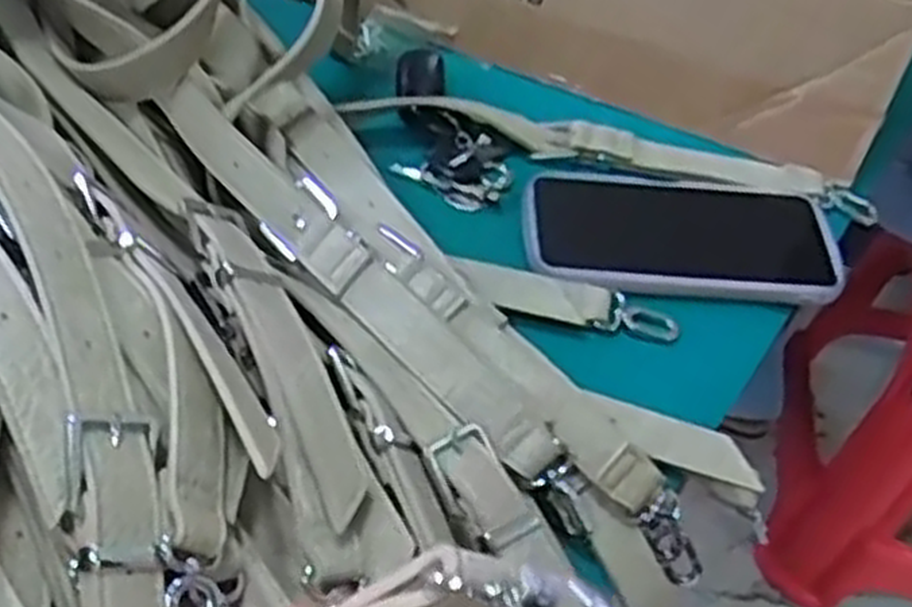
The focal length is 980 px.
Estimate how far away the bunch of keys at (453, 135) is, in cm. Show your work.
Opposite edges: (396, 62), (506, 192)
Physical span ≈ 10.3 cm
Span in pixels = √((506 - 396)² + (192 - 62)²) = 170 px
Depth = focal length × physical span / span in pixels = 980 × 10.3 / 170 = 59.4 cm
